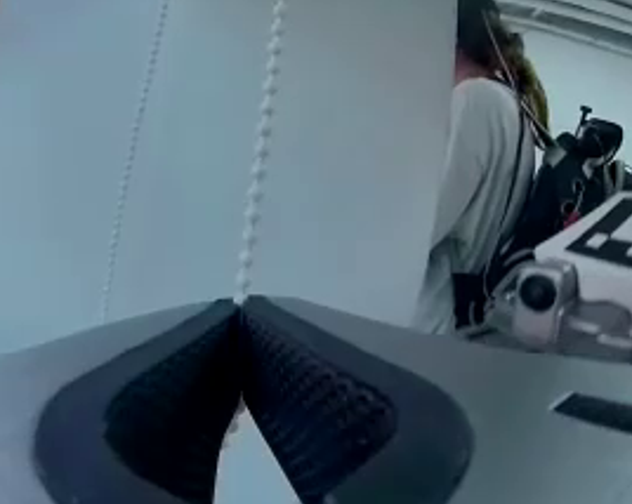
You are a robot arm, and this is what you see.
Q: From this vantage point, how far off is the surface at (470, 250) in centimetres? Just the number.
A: 60.4
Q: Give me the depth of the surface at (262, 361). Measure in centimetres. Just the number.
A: 10.2
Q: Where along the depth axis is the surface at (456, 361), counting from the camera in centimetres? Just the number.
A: 7.8
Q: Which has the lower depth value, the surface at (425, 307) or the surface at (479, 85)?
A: surface at (479, 85)
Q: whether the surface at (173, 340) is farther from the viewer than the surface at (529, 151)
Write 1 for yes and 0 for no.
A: 0
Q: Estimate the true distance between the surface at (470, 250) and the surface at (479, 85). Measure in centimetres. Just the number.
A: 26.2
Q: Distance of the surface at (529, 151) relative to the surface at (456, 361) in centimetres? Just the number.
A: 58.5
